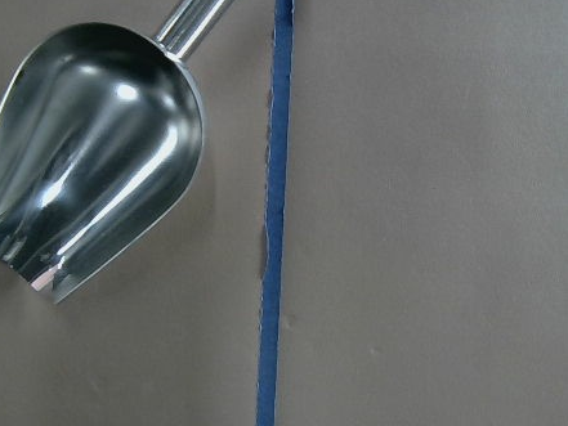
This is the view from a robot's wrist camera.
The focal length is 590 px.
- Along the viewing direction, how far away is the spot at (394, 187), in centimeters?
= 31.9
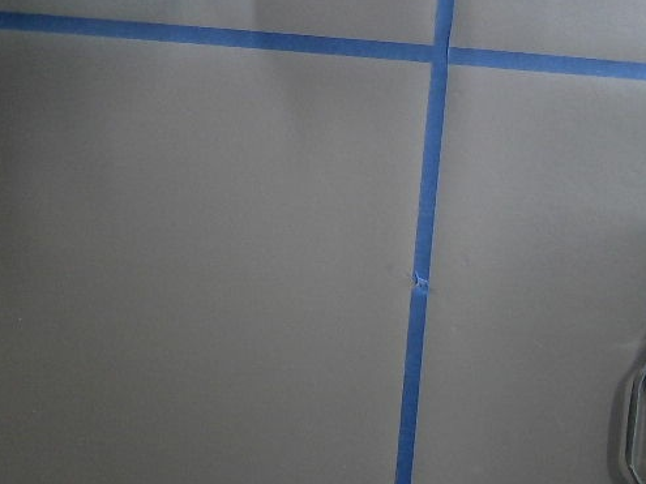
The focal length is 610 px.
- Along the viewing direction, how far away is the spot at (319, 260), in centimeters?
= 36.2
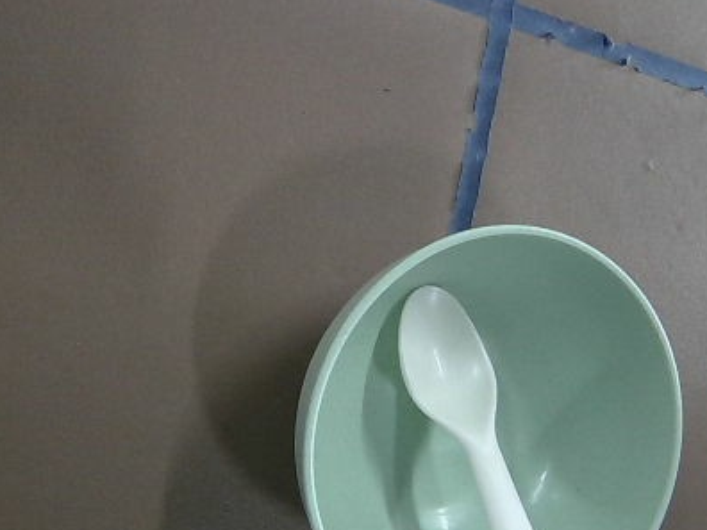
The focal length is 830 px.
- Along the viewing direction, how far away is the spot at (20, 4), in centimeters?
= 25.5
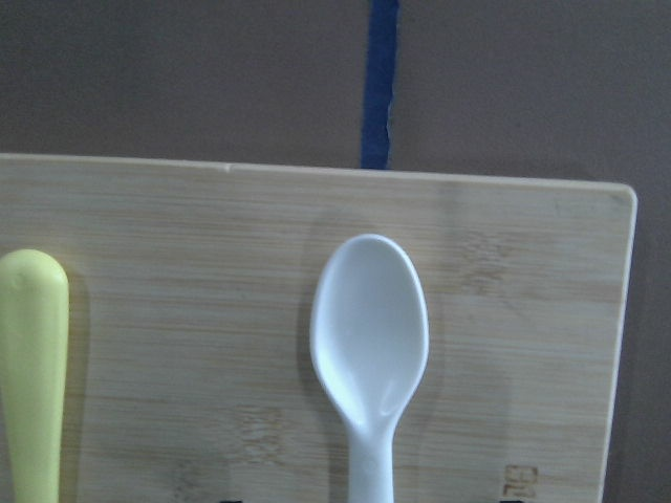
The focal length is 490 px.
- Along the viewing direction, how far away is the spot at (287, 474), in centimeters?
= 15.0
